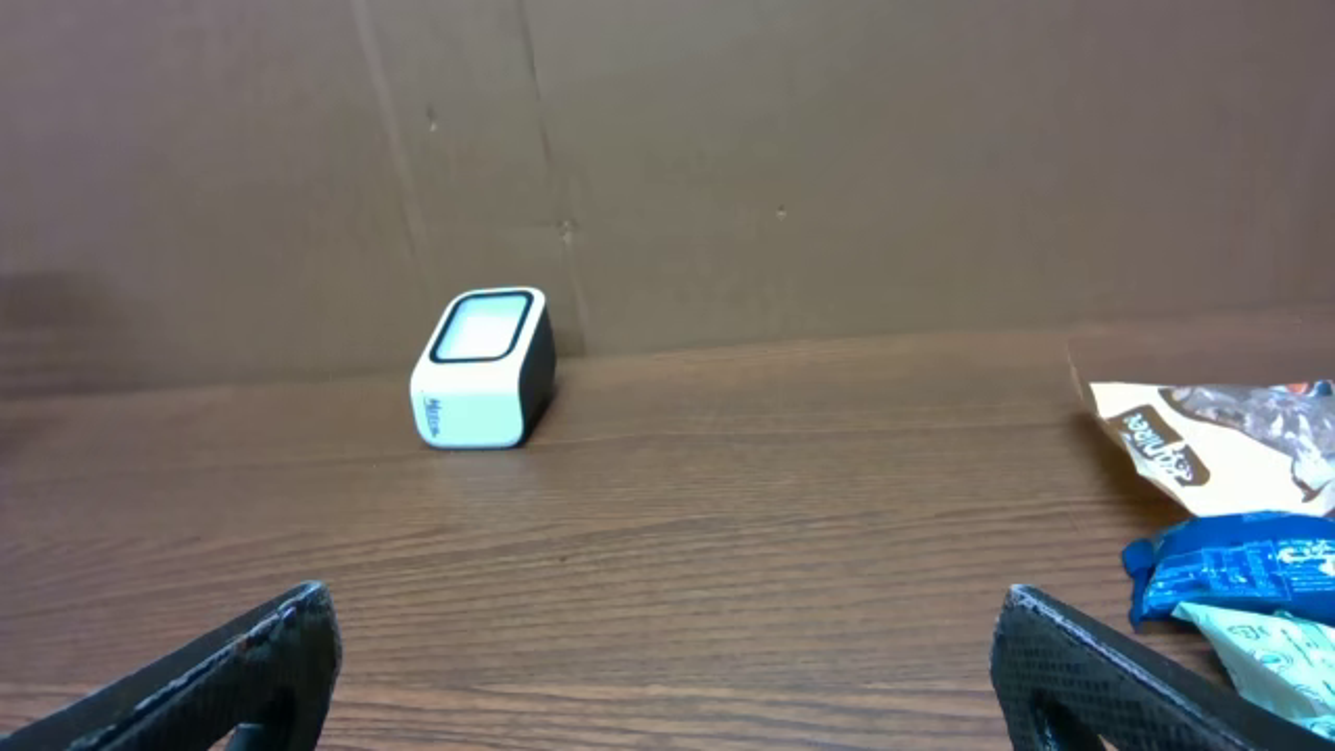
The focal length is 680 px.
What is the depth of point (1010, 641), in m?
0.09
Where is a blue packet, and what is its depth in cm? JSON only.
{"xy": [1244, 562], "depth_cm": 27.6}
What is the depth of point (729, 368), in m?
0.59
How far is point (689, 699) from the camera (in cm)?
29.7
